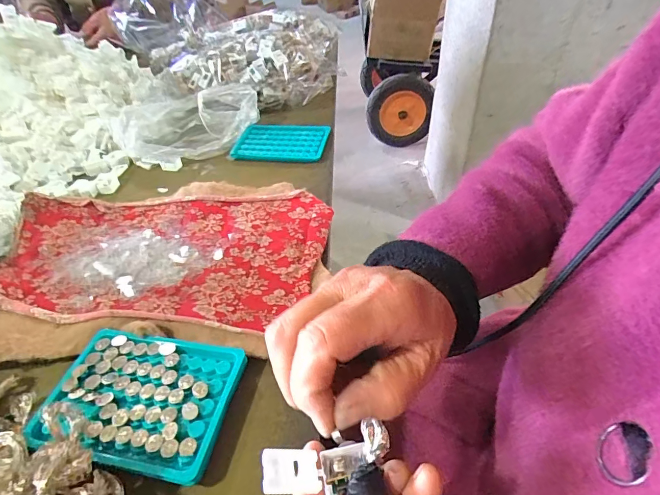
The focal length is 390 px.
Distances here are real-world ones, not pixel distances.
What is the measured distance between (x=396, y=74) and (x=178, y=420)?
68.88 inches

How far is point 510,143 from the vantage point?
34.8 centimetres

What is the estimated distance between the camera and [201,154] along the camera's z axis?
552 mm

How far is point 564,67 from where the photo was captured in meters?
1.059

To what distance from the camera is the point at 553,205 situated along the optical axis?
307 millimetres

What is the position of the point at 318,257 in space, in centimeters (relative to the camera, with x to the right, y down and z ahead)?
(-1.2, 1.0, 39.2)

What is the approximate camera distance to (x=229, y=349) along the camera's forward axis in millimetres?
310

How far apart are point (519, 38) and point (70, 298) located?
113.2cm

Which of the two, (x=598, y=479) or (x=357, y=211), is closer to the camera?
(x=598, y=479)

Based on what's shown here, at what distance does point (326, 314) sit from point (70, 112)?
60.8 cm

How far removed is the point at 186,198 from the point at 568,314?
395 millimetres

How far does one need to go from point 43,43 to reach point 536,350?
806mm

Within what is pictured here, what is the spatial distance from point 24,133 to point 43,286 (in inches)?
11.61

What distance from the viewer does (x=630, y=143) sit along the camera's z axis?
216 millimetres

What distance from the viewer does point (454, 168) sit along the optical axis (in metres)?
1.373

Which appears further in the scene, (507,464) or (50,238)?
(50,238)

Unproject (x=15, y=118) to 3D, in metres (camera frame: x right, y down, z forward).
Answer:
(-0.442, -0.181, 0.552)

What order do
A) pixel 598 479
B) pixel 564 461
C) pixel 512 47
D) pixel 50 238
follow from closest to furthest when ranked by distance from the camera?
pixel 598 479, pixel 564 461, pixel 50 238, pixel 512 47

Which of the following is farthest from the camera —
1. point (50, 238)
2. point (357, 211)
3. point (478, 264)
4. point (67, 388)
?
point (357, 211)

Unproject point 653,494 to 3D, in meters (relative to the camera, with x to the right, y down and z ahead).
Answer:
(0.134, 0.102, 0.163)

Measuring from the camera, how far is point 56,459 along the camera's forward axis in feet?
0.710

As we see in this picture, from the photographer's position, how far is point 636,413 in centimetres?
18.8

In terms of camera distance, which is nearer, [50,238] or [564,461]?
[564,461]
